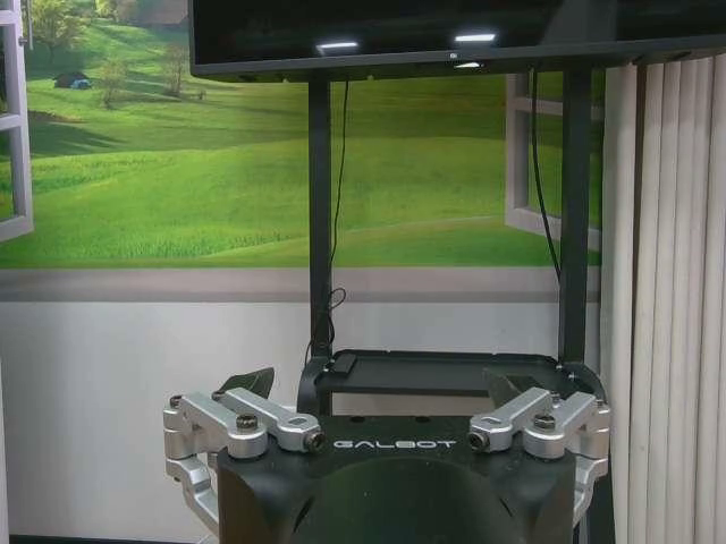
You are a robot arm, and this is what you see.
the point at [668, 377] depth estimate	87.5 cm.
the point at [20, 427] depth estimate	115.8 cm.
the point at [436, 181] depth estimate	102.8 cm.
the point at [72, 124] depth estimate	108.9 cm.
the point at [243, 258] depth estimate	107.8 cm.
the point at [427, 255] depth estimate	104.1 cm.
